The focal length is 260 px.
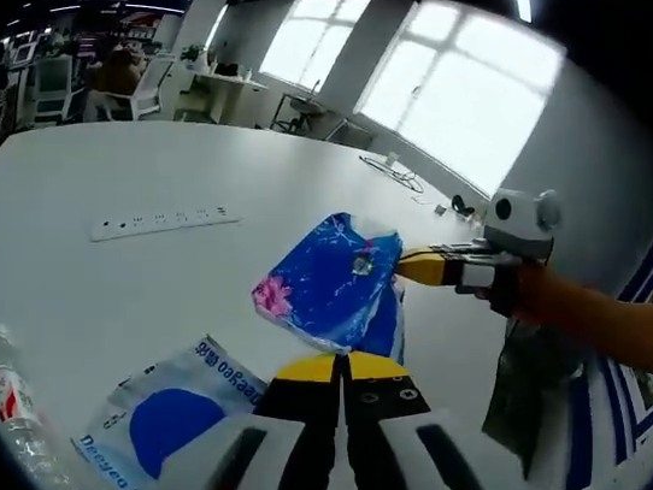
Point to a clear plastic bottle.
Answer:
[16,417]

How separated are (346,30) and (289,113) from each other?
1.434 m

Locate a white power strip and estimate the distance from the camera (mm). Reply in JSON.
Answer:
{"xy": [164, 219], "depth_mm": 370}

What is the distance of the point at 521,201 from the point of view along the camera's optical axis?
20.5 cm

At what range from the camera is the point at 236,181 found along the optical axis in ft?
1.889

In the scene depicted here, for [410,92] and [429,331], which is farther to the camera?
[410,92]

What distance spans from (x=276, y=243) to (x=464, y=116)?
229.9 centimetres

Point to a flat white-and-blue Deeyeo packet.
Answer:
[168,417]

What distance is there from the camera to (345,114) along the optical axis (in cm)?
266.2

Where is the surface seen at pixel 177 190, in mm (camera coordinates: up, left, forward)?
(108, 305, 446)

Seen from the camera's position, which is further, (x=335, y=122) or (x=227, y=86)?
(x=227, y=86)

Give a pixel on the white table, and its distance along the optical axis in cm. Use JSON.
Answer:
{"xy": [130, 302], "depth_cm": 23.8}

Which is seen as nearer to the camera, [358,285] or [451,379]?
[358,285]

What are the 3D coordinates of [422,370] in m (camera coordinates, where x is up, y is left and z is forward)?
(-0.201, -0.149, 0.348)

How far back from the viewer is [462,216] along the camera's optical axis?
4.619 ft

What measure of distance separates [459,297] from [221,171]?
2.244 feet

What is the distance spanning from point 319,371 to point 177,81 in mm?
3235

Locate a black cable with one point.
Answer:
[389,172]

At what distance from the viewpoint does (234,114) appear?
2.850 metres

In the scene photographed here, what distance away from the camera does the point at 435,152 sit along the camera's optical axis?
215.8cm

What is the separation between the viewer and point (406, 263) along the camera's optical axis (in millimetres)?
219

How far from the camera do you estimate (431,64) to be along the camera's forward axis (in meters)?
1.931
